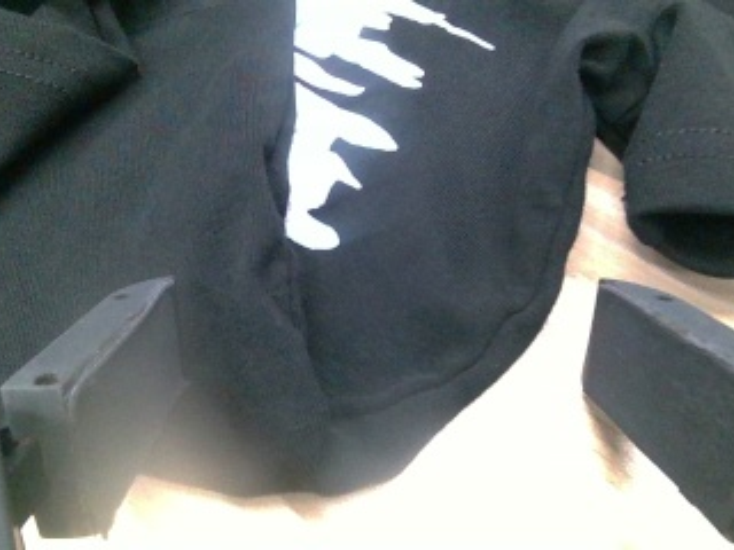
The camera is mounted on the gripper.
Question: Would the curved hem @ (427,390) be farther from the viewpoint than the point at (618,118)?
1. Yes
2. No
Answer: 2

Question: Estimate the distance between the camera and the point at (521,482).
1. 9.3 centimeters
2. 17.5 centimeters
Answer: 1

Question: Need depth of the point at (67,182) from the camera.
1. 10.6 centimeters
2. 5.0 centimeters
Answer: 1

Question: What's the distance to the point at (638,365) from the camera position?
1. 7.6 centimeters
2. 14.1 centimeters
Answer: 1

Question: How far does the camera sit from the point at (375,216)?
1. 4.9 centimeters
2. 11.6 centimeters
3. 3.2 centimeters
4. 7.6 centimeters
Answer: 2

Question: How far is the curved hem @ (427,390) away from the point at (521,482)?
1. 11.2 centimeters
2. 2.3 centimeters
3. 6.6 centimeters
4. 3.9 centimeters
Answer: 2

